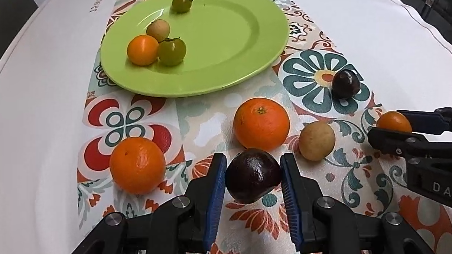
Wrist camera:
- What distance separates the dark plum at (253, 175) from the green plate at (241, 50)?
A) 12.0 in
B) 6.2 in
- B
- Who is nearer to the camera, the tan fruit or the green plate?
A) the green plate
B) the tan fruit
- B
- Give your best guess for how wide the dark plum is.
A) 9.7 in
B) 2.3 in
C) 1.1 in
D) 4.8 in
- C
